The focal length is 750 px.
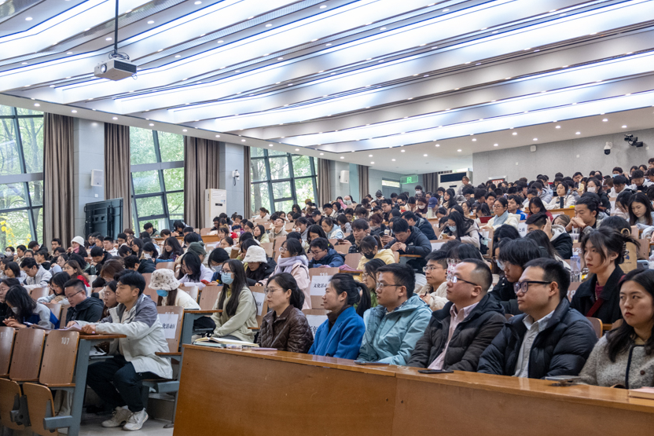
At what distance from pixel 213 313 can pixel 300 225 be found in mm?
6524

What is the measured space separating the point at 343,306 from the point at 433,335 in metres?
0.64

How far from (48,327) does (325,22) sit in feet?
21.2

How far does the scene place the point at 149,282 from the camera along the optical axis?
265 inches

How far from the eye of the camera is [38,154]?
15.2 m

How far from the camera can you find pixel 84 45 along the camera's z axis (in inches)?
426

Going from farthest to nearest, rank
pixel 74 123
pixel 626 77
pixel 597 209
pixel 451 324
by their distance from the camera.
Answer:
pixel 74 123, pixel 626 77, pixel 597 209, pixel 451 324

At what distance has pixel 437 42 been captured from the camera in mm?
10819

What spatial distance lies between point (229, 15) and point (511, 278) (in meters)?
7.23

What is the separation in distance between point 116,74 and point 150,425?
16.1 feet

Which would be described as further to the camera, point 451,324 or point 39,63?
point 39,63

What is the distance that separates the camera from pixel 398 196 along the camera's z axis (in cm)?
1577

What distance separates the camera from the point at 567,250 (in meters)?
5.73

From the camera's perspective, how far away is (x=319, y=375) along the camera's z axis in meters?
2.80

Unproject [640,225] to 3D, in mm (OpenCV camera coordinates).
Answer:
(2593, 60, 6338)

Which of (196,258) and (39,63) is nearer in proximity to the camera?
(196,258)

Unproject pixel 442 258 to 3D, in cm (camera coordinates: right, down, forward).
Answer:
(57, 20, 375)

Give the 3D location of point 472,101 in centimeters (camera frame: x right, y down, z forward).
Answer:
(272, -218, 1416)

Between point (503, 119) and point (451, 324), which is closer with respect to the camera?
point (451, 324)

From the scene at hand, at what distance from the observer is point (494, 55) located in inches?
445

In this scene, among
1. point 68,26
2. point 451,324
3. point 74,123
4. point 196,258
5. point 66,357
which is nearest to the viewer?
point 451,324

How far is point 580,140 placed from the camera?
18233mm

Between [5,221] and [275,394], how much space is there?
43.7ft
